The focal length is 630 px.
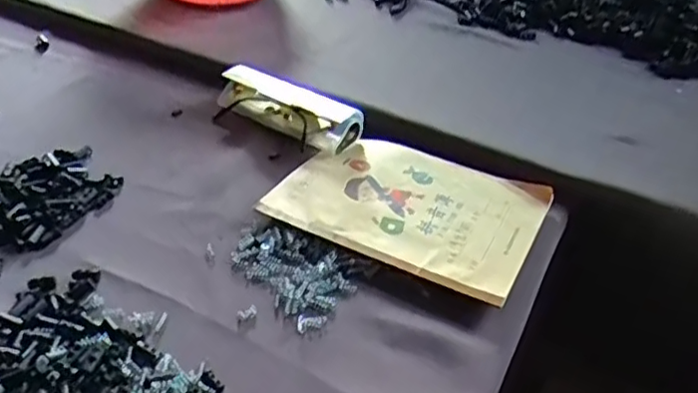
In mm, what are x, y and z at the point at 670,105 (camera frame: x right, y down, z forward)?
(376, -107, 737)

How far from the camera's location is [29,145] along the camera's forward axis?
587mm

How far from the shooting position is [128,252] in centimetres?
48.7

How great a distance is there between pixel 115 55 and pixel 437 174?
409mm

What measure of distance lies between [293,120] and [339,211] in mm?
137

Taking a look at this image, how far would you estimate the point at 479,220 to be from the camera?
1.673 ft

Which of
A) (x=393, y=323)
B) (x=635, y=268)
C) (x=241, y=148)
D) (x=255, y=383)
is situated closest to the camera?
(x=255, y=383)

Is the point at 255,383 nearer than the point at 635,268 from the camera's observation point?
Yes

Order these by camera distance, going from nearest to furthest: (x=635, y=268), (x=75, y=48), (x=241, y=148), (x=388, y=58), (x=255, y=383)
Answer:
(x=255, y=383), (x=635, y=268), (x=241, y=148), (x=75, y=48), (x=388, y=58)

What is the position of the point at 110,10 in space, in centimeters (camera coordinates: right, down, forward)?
(-29.5, -23.0, 78.0)

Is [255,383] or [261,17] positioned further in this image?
[261,17]

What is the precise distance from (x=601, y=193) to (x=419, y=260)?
178 mm

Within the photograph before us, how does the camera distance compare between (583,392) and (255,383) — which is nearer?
(255,383)

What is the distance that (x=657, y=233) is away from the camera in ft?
1.654

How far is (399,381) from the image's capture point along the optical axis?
40.4cm

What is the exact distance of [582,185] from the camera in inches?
21.21

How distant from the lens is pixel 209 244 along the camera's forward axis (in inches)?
19.40

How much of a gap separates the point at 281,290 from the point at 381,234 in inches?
3.60

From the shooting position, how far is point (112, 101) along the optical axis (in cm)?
65.3

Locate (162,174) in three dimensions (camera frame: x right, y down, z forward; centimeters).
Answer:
(-16.7, -2.0, 56.3)

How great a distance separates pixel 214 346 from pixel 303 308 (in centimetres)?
6.7

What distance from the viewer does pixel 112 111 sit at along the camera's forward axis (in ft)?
2.092

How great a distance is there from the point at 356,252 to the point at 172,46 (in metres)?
0.410
